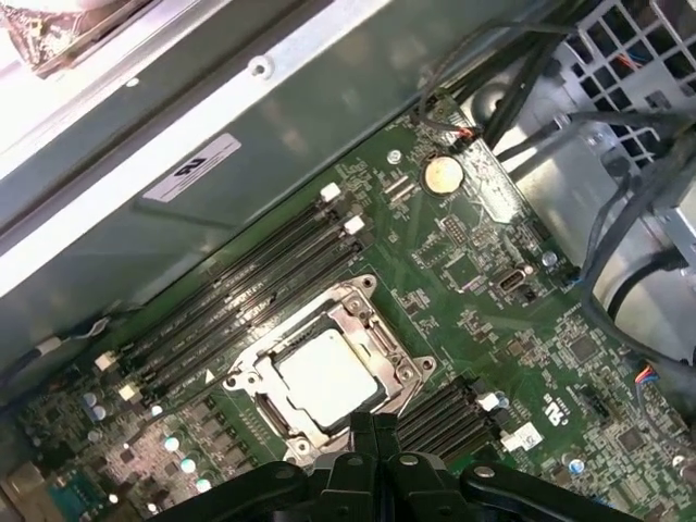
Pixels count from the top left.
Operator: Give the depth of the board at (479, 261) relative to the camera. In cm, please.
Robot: Its depth is about 23.5cm.
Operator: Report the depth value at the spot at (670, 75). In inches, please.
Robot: Depth: 7.2in.
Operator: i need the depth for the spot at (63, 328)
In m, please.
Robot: Maybe 0.194m.
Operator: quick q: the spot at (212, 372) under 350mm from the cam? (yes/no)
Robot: Yes.
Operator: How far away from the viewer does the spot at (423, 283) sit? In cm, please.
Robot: About 23.6cm.
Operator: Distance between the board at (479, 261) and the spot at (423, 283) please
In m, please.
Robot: Roughly 0.032m in a straight line.
